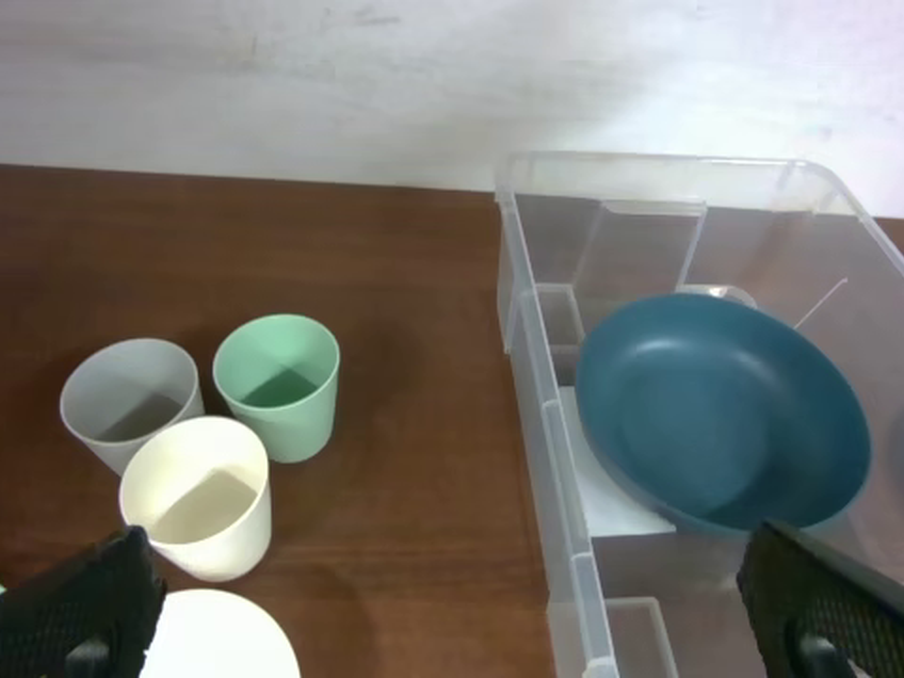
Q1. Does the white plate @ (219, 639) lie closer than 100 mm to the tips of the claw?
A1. no

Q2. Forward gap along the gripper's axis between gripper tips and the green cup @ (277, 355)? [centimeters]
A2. Estimated 30.3 cm.

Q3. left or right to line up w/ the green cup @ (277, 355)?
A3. Left, I think.

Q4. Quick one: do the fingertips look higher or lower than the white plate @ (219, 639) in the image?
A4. In the image, the fingertips appear higher than the white plate @ (219, 639).

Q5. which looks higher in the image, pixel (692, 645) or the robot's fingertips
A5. In the image, the robot's fingertips appear higher than pixel (692, 645).

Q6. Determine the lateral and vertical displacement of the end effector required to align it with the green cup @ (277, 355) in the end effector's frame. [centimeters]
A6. You'd move 12.3 cm left and 12.3 cm down.

